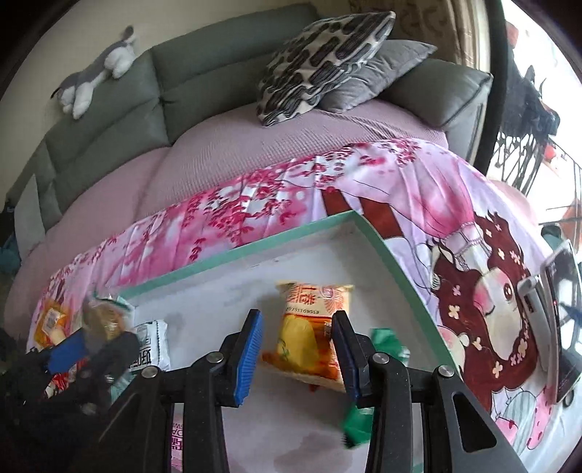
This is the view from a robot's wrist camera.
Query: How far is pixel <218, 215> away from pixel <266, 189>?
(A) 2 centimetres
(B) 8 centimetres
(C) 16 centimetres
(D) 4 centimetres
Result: B
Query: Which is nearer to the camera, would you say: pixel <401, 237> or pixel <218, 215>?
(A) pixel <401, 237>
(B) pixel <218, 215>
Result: A
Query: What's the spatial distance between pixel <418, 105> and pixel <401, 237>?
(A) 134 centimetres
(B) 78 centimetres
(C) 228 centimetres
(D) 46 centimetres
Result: D
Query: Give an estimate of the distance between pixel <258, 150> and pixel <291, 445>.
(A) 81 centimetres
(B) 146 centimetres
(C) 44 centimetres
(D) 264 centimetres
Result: C
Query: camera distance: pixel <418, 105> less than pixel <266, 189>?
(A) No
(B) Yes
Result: A
